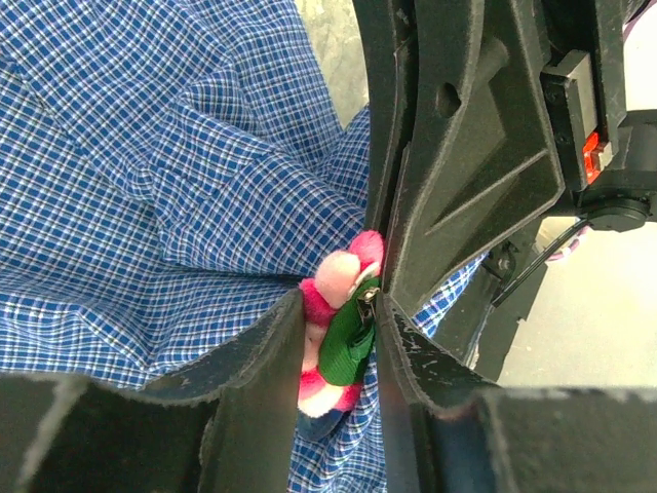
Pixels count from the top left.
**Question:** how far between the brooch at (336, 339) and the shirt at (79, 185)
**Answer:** 7.1in.

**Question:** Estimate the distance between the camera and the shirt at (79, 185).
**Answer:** 9.6in.

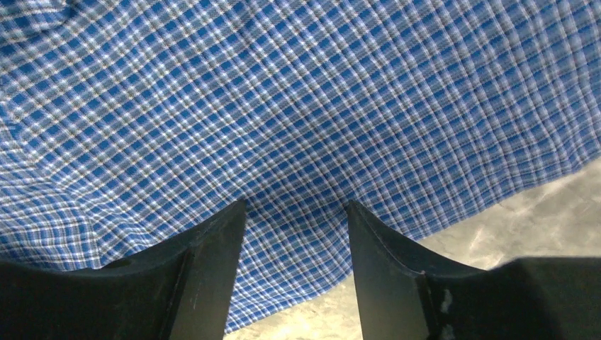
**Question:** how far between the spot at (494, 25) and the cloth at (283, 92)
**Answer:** 3.5in.

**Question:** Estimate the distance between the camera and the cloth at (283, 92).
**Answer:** 5.2in.

